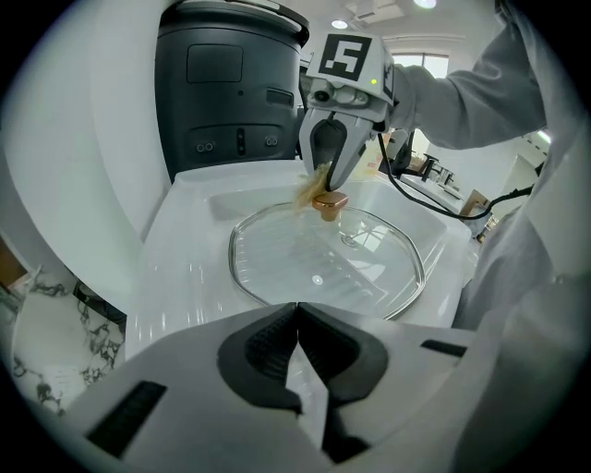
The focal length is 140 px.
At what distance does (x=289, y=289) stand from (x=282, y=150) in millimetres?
538

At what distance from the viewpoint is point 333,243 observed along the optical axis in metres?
0.249

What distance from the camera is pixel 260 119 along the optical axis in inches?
14.96

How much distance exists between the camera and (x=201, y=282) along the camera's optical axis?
126 mm

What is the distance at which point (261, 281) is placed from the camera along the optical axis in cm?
15.7

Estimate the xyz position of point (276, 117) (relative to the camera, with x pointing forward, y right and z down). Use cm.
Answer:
(40.8, -6.8, -42.2)

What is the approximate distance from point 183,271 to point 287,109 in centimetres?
59.7

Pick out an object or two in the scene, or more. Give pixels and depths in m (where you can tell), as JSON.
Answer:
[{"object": "glass lid", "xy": [323, 269]}, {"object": "black appliance", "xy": [231, 83]}, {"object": "white basin", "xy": [184, 231], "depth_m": 0.162}]

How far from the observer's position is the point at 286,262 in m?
0.190

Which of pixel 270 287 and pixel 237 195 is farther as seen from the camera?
pixel 237 195

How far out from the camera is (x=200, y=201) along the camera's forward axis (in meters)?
0.225

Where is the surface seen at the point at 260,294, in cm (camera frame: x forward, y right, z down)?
(14.1, -3.8, 6.4)

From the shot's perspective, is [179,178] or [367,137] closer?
[367,137]

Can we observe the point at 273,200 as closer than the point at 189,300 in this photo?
No

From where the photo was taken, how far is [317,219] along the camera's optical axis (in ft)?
1.054

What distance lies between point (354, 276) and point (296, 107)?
0.645 meters

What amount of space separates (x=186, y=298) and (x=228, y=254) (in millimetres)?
90

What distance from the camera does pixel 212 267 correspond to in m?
0.152
